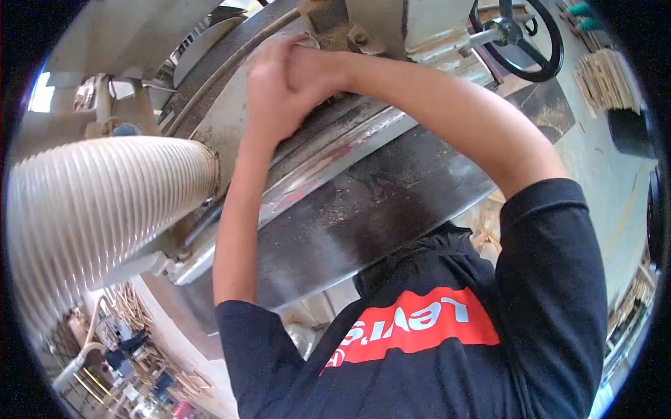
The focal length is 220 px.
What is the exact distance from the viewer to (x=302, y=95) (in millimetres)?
211

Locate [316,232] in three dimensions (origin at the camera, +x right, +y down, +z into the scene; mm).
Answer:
(-46, 32, 535)

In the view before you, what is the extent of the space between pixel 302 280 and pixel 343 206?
0.237 m

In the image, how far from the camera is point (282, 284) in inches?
23.09

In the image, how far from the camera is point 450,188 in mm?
453

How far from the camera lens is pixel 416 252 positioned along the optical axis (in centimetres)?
43.4

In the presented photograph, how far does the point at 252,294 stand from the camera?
0.284m

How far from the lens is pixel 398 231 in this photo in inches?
19.90

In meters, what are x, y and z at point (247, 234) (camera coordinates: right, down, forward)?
(-0.117, 0.020, 0.270)

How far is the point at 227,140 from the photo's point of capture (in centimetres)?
31.7

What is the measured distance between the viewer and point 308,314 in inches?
64.63

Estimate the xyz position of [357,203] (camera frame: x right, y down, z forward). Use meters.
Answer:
(0.052, -0.037, 0.504)

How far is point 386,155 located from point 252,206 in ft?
1.065

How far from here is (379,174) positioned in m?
0.480
